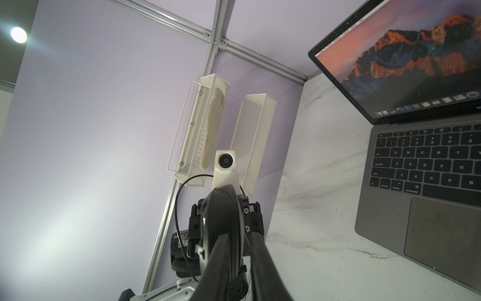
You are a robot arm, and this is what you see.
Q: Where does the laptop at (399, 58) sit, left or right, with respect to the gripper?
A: right
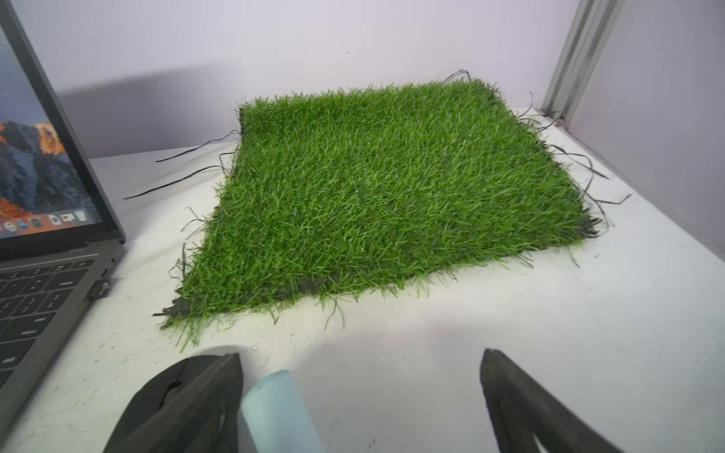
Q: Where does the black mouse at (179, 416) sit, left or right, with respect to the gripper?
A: left
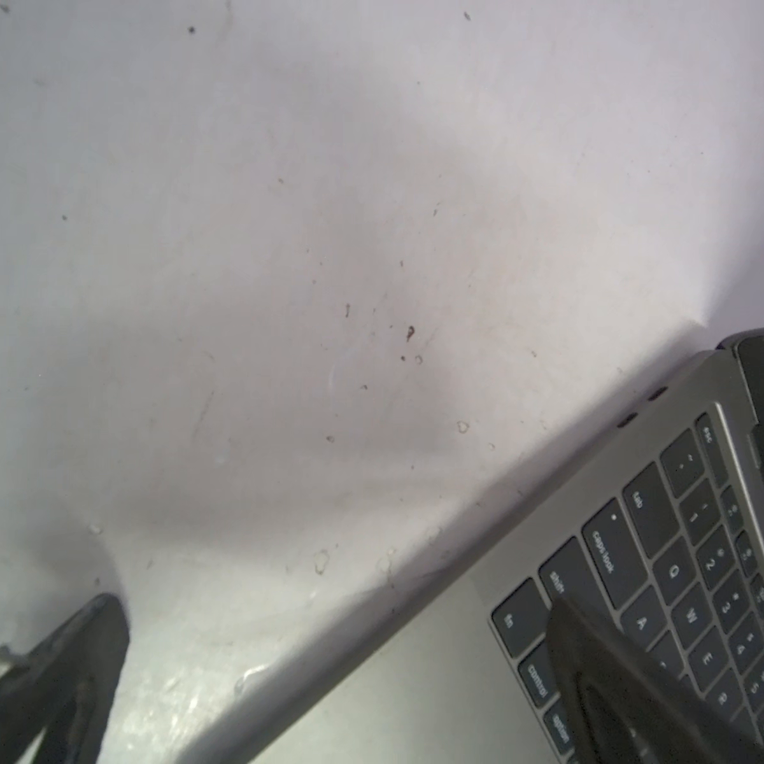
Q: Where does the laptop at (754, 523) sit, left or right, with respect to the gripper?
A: right
